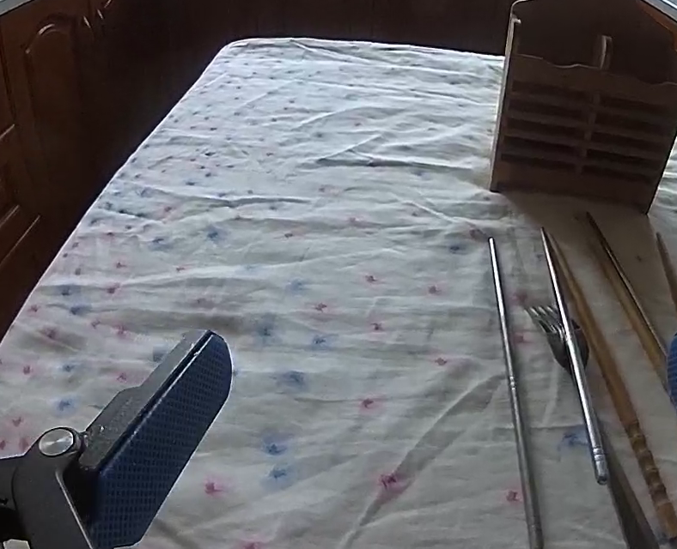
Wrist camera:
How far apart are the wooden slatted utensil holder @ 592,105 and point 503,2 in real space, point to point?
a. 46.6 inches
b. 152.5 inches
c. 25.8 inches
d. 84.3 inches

a

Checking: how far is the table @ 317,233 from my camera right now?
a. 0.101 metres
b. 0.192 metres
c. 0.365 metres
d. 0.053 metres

c

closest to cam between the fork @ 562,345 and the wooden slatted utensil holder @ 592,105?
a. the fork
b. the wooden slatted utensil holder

a

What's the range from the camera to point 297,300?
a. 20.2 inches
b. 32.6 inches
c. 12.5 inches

c

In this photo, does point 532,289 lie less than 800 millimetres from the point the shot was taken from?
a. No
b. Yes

b

